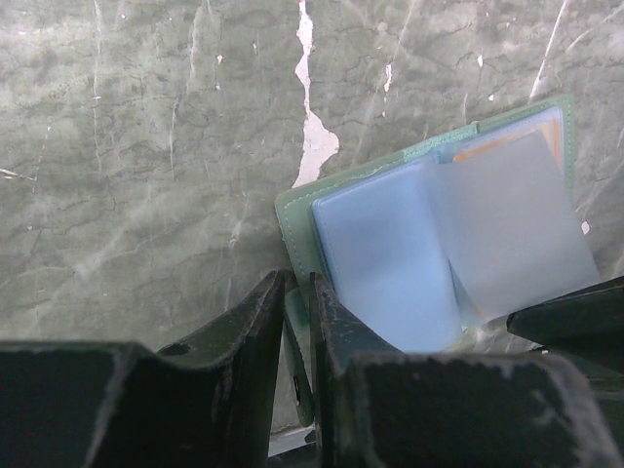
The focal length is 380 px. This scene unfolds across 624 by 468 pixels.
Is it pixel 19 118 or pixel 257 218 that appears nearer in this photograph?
pixel 19 118

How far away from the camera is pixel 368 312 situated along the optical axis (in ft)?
0.534

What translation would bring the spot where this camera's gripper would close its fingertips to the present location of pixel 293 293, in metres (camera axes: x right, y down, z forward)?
(-0.008, 0.006, 0.013)

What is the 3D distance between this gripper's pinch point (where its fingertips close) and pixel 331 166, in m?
0.049

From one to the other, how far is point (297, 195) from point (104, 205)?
0.228ft

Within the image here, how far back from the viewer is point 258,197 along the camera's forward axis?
0.149 meters

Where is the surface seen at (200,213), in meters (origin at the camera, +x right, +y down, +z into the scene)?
(-0.041, -0.009, 0.142)

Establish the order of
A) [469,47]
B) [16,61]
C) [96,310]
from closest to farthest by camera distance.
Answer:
1. [16,61]
2. [96,310]
3. [469,47]

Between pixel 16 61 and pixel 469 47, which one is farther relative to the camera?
pixel 469 47

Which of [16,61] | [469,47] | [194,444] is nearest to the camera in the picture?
[194,444]

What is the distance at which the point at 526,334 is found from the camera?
0.185 m

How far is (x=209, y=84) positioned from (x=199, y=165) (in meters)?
0.028

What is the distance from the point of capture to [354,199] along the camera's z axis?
14.8 cm

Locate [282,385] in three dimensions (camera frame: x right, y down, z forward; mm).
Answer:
(-13, 68, 174)

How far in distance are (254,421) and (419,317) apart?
114 millimetres

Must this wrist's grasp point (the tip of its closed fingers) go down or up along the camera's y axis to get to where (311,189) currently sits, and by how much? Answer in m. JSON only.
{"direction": "up", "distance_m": 0.038}

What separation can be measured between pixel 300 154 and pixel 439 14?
8.3 centimetres

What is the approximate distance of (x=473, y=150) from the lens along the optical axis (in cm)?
16.4

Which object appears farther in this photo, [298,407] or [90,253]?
[298,407]

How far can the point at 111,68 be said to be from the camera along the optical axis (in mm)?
121

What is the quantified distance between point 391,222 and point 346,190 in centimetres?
2.5

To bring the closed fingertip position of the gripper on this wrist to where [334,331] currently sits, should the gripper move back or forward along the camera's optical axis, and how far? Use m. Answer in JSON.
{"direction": "back", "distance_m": 0.061}

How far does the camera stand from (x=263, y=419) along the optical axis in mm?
93

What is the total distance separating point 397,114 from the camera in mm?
161

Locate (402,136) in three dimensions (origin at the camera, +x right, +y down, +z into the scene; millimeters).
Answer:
(39, -43, 165)

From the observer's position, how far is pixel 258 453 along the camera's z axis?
86 millimetres

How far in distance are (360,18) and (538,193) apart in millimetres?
115
